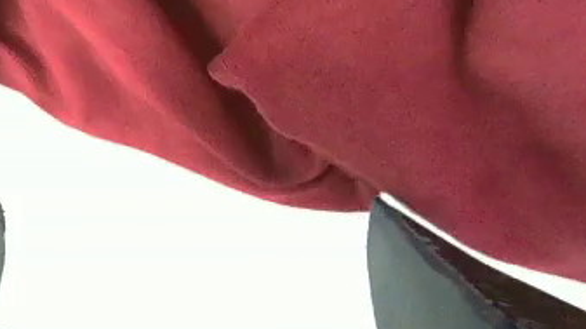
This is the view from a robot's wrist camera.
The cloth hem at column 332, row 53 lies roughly 5 cm from the fingertips.
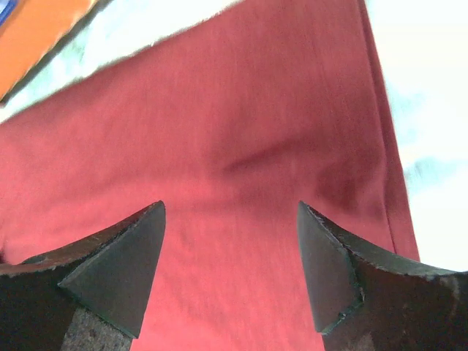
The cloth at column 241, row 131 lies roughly 5 cm from the fingertips.
